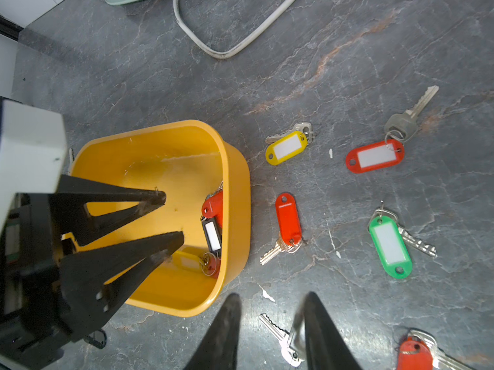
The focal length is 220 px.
Can you confirm the yellow-tagged key located at <290, 145> lies to the right of the end effector? True or false?
True.
Aligning with the red-tagged key located at <380, 155>. Lateral correction? Vertical correction?
Right 96 mm, up 11 mm.
What's the distance from the claw tips to the red plastic tag located at <286, 202>?
~137 mm.
By how much should the gripper move forward to bring its tips level with the yellow-tagged key located at <290, 145>?
~157 mm.
Depth of the red-tagged key located at <380, 155> from the viewer?
~199 mm.
vertical offset, wrist-cam image, gripper line to the yellow-tagged key located at <290, 145>
Up 6 mm.
